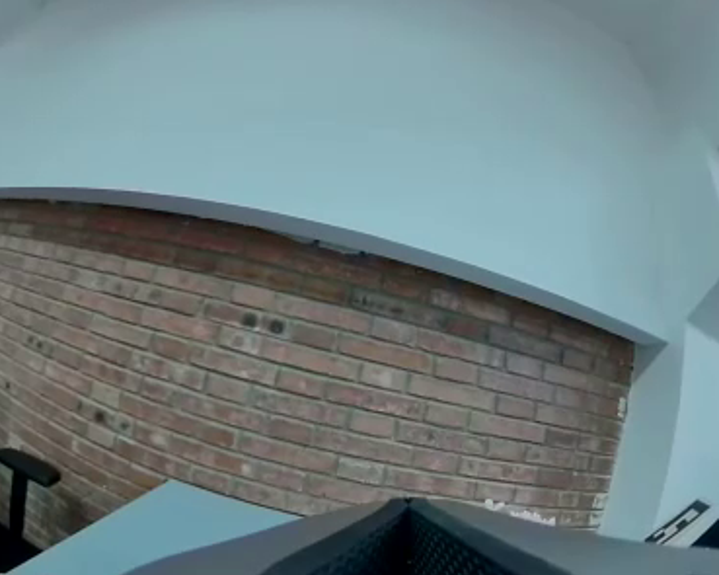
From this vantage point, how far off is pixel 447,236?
0.630 m
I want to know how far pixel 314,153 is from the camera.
0.692 m
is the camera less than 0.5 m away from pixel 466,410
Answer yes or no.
no
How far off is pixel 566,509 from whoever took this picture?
0.547 m
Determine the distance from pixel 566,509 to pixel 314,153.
1.157 m
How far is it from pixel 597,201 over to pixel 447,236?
0.488 m
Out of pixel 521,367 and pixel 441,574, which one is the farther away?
pixel 521,367
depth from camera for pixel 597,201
0.678 m
